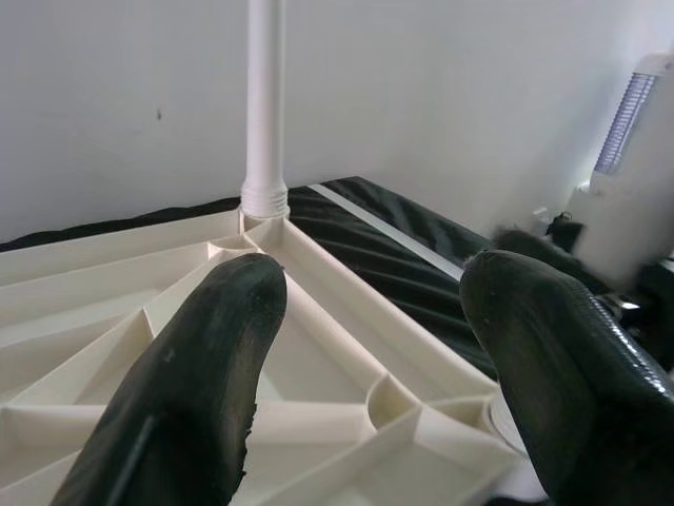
camera distance difference the spot at pixel (440, 266) vs the spot at pixel (35, 271) (cm) = 11.4
distance from camera to the spot at pixel (421, 297) (cm) = 38.3
the spot at pixel (318, 248) observed depth (cm) = 36.8
distance from camera to the spot at pixel (515, 319) (cm) = 7.8
